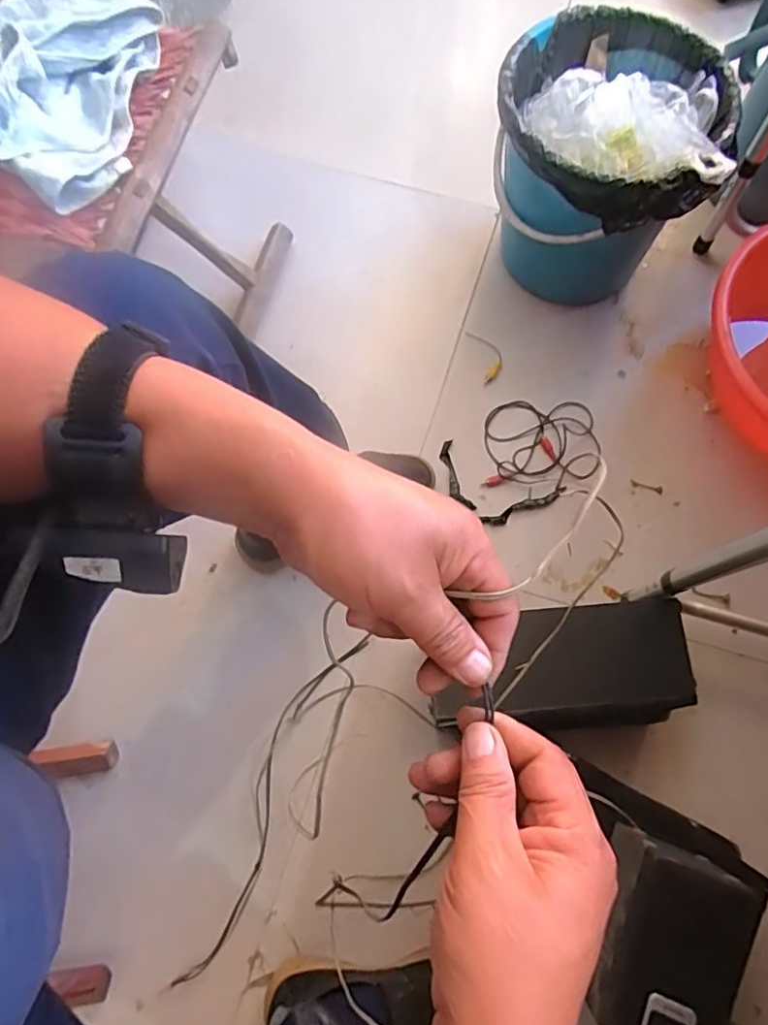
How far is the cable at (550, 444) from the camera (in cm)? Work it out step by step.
Opposite edges: (483, 444), (600, 444)
Actual span ≈ 16.4 cm
Span in pixels = 600 - 483 = 117 px
Focal length ≈ 580 px
Distance = focal length * actual span / span in pixels = 580 * 16.4 / 117 = 81.3 cm
